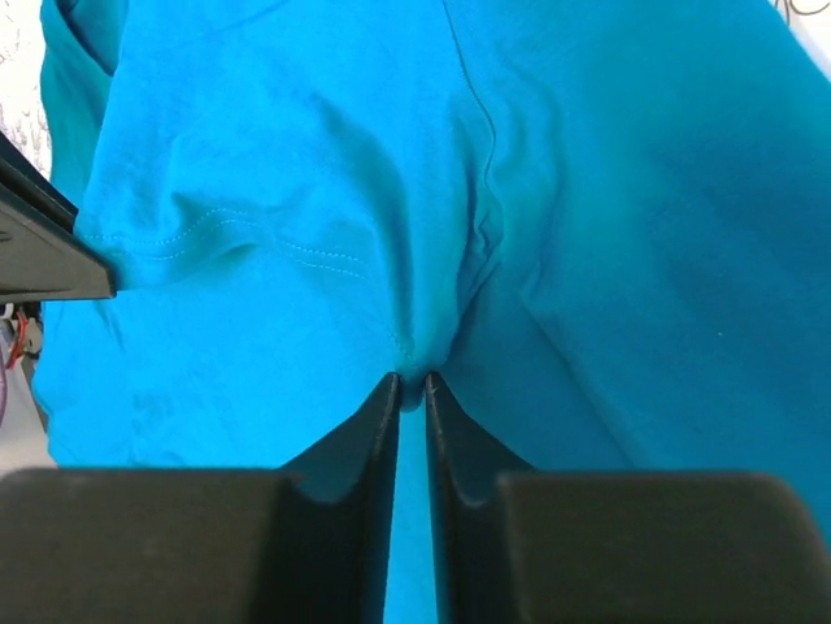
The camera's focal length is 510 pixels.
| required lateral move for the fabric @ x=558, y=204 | Right |
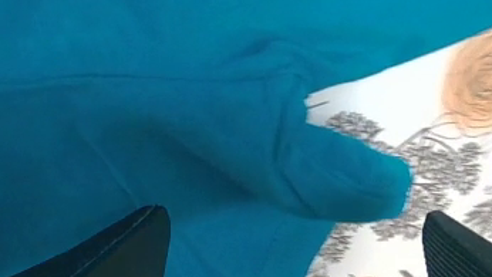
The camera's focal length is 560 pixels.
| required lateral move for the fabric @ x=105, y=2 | Left |
